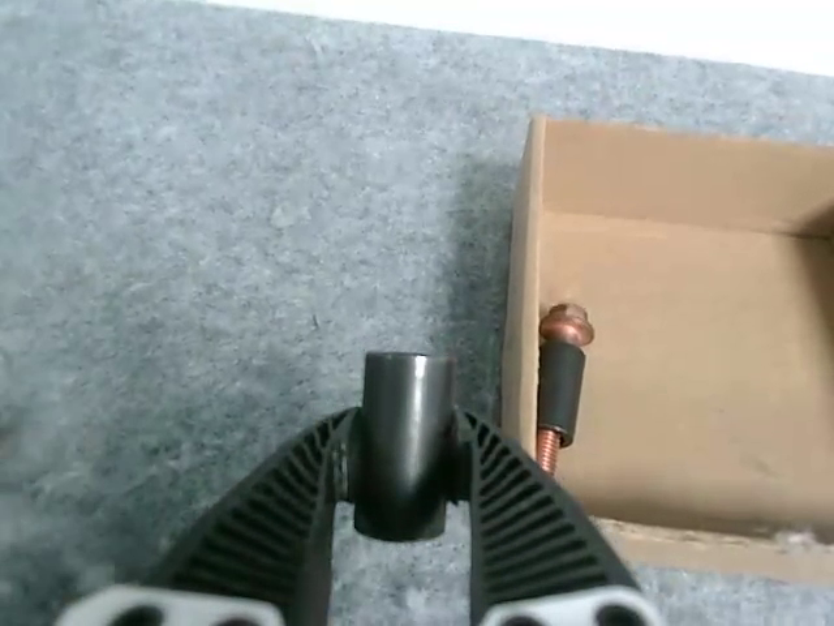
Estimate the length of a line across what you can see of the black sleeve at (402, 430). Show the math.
True span ≈ 3.4 cm
Edges: (393, 540), (410, 353)
Apparent span = √((410 - 393)² + (540 - 353)²) = 188 px
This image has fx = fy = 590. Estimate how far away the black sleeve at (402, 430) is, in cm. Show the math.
Depth = focal length · true span / apparent span = 590 · 3.4 / 188 = 10.7 cm
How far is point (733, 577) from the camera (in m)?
0.183
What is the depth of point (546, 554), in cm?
8.5
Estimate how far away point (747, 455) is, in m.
0.202
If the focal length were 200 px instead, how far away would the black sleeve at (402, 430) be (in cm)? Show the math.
Depth = focal length · true span / apparent span = 200 · 3.4 / 188 = 3.6 cm
